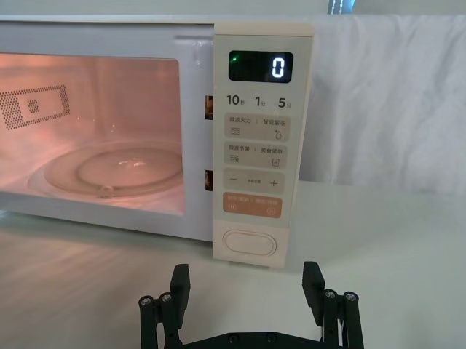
Okay, and how long is the orange key?
A: 29 mm
B: 59 mm
-> B: 59 mm
Okay, and how long is the button?
A: 209 mm
B: 109 mm
C: 56 mm
-> C: 56 mm
Straight-line distance, the orange key near x=251, y=203 to the button near x=250, y=243?
A: 48 mm
B: 22 mm
-> A: 48 mm
depth of the orange key
A: 705 mm
B: 285 mm
C: 449 mm
-> B: 285 mm
